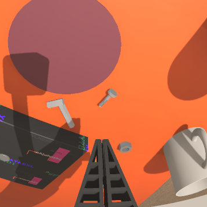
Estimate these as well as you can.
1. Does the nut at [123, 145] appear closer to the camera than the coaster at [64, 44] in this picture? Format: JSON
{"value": false}
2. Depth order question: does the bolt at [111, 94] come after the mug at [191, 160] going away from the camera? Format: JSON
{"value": false}
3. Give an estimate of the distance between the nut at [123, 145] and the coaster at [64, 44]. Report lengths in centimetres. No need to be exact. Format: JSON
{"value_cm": 16}
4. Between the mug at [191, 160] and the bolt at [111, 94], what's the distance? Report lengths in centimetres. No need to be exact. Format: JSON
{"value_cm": 14}
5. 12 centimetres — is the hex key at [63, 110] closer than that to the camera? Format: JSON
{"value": false}
